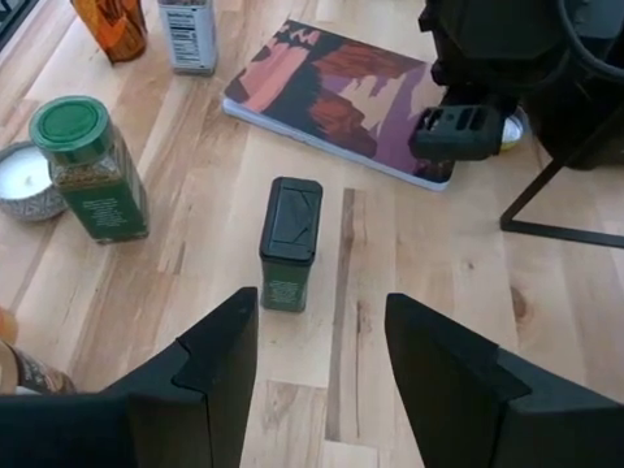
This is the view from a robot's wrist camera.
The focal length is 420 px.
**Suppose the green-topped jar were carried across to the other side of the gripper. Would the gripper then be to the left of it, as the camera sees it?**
yes

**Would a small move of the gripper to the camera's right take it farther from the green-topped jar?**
yes

